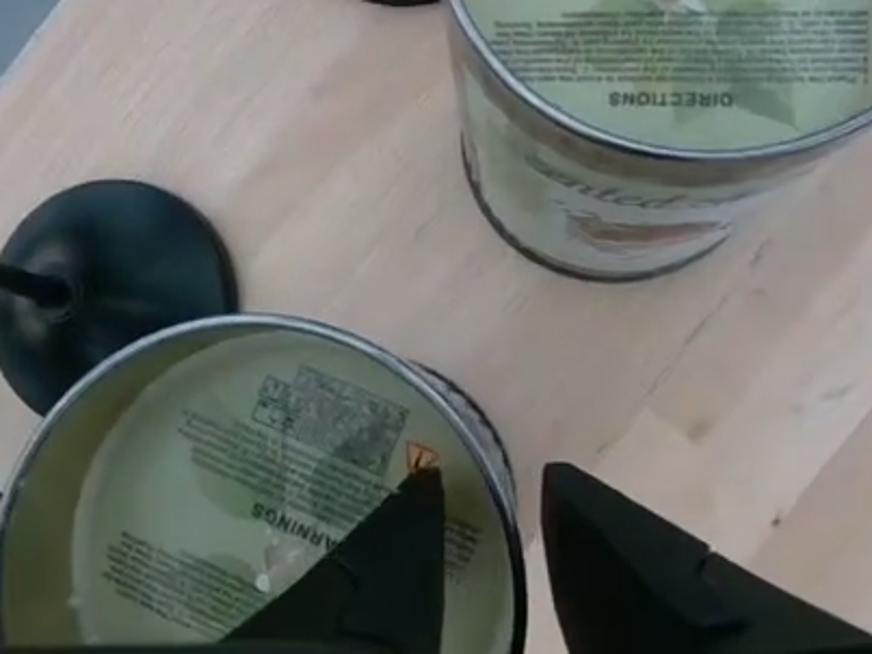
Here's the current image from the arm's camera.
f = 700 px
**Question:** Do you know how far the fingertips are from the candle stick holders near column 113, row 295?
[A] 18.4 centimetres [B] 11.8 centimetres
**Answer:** [B]

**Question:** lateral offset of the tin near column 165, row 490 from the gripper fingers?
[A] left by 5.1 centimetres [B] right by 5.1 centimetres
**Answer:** [A]

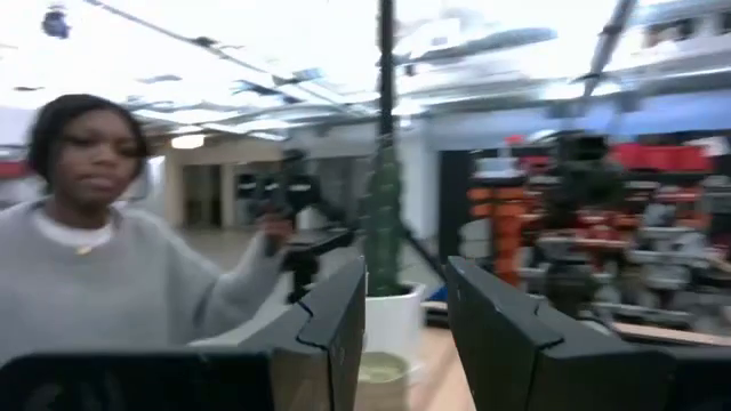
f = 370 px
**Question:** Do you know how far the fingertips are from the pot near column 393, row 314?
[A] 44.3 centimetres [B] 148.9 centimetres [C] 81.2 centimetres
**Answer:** [A]

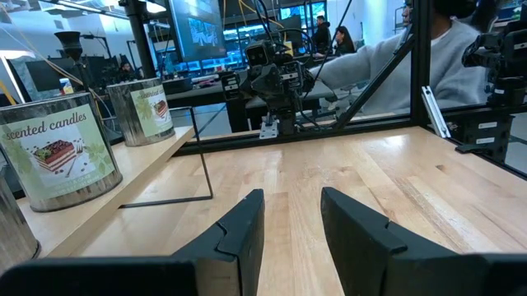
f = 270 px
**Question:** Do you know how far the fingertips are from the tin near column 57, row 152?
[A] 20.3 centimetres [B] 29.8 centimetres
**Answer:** [A]

